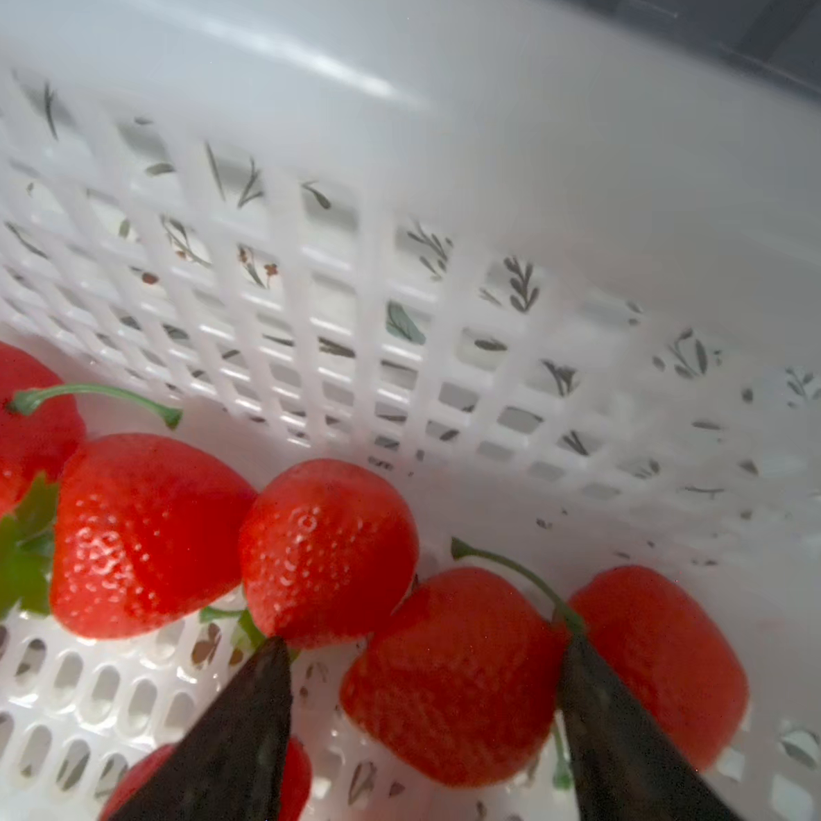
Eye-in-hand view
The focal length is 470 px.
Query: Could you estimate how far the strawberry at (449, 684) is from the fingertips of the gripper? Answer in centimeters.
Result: 0.5 centimeters
